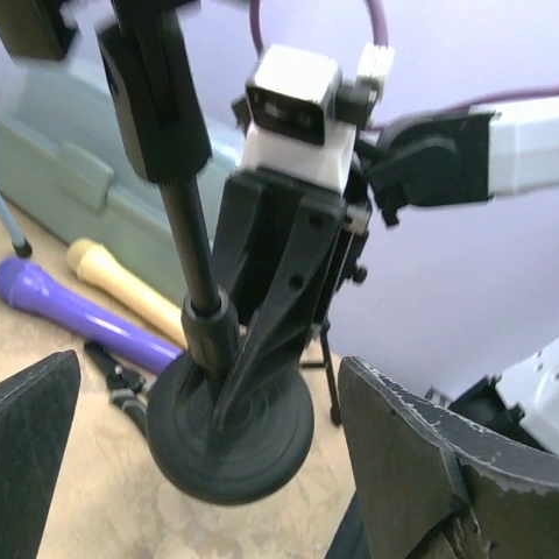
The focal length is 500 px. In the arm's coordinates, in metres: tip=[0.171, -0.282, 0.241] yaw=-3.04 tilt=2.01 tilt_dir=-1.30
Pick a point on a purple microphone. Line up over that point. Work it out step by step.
Purple microphone: pixel (82, 311)
Spot straight below the gripper: below the picture
Offset right in the picture ≈ -0.085 m
Offset up in the picture ≈ 0.337 m
Picture right, in the arm's axes = (cos(yaw), sin(yaw)) = (cos(-3.04), sin(-3.04)) = (-0.995, -0.101)
Picture up, in the arm's axes = (-sin(yaw), cos(yaw)) = (0.101, -0.995)
Move = offset right × picture right + offset up × picture up = -0.085 × (-0.995, -0.101) + 0.337 × (0.101, -0.995) = (0.119, -0.327) m
Goal = tip + move = (0.171, -0.282) + (0.119, -0.327) = (0.290, -0.609) m
Distance to move = √(0.119² + (-0.327)²) = 0.348 m
Lined up before moving (within 0.02 m)? 0.348 ≥ 0.02, so no
